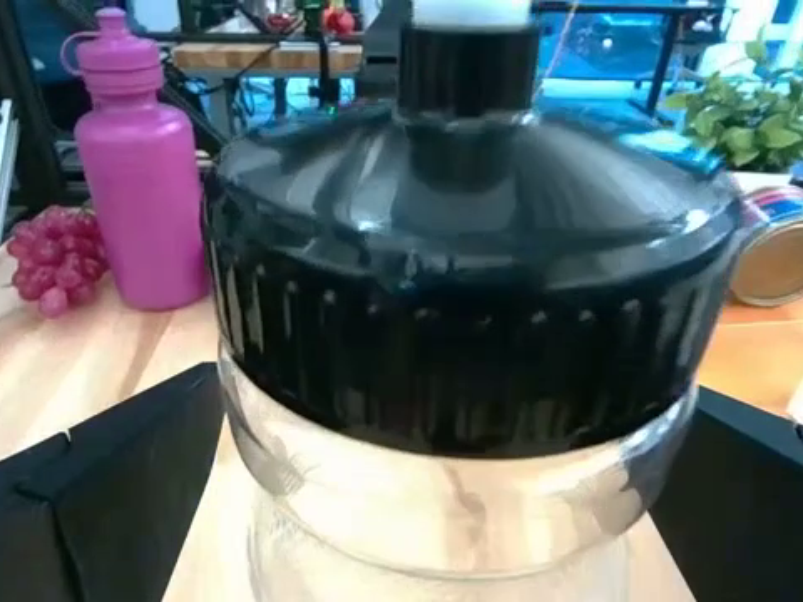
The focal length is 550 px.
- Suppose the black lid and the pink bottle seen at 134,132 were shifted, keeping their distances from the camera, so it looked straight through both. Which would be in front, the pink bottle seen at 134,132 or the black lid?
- The black lid
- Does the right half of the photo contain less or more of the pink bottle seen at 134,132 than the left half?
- Less
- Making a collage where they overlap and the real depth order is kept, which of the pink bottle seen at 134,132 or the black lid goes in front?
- The black lid
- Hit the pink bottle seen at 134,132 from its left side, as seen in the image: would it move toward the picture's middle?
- Yes
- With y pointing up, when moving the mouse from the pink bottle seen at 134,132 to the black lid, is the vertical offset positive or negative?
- Negative
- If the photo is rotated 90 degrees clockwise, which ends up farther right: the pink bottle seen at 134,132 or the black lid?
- The pink bottle
